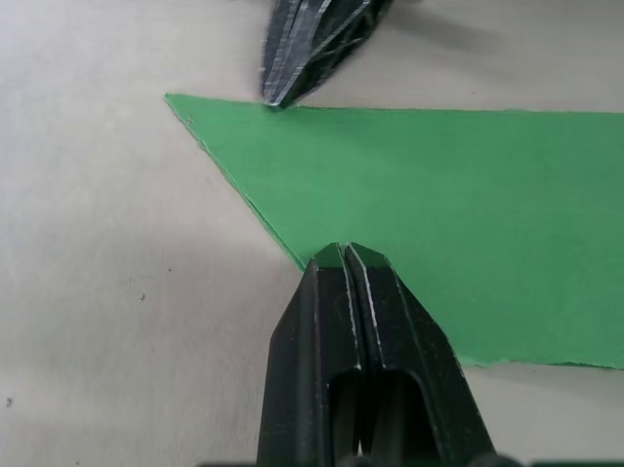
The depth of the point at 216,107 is 13 cm.
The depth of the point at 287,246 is 11 cm.
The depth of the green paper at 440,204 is 11 cm.
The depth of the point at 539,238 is 11 cm.
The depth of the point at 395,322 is 7 cm.
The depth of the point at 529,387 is 9 cm.
